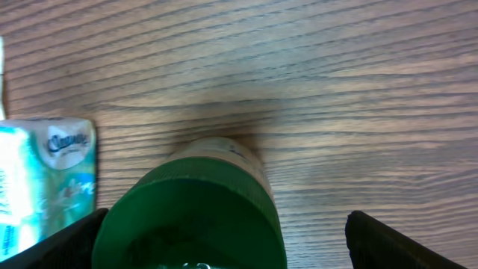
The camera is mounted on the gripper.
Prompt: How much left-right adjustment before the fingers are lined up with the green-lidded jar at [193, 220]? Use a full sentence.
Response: Laterally, the green-lidded jar at [193, 220] lies away from the gripper tips by 1.2 cm to the left.

